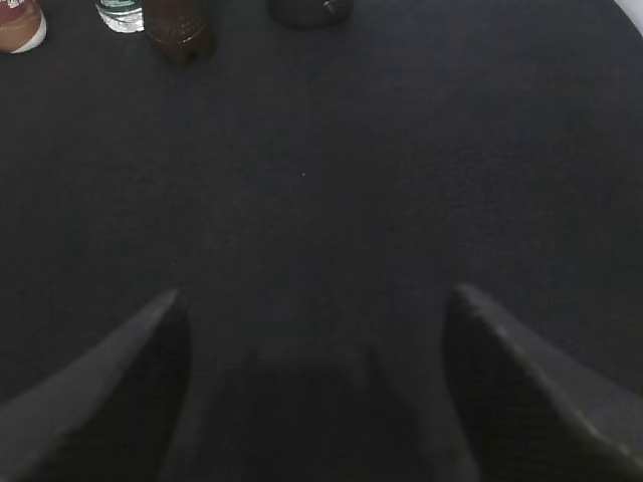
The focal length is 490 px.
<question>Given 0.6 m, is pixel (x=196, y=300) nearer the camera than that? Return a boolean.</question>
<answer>true</answer>
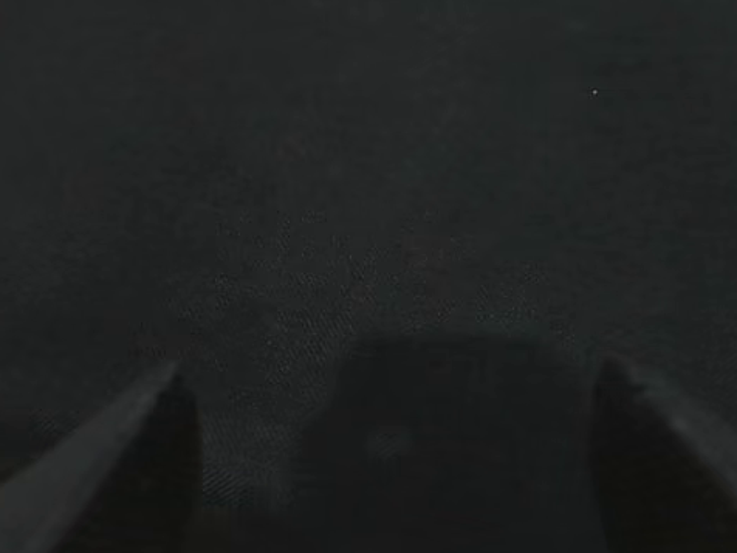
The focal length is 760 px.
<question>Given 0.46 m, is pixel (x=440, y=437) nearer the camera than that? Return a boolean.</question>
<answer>true</answer>
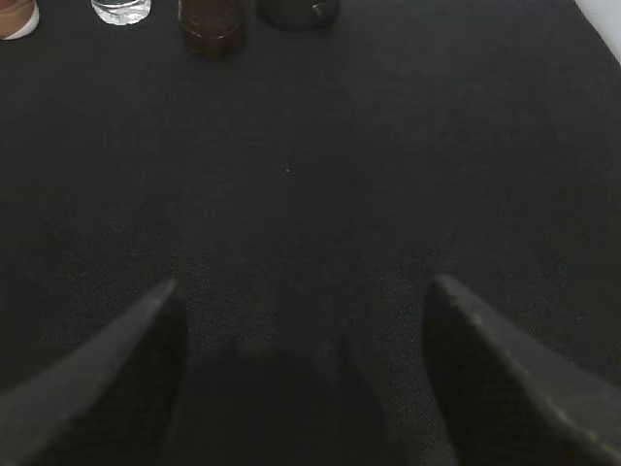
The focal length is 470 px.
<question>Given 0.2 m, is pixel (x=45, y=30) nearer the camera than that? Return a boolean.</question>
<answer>false</answer>
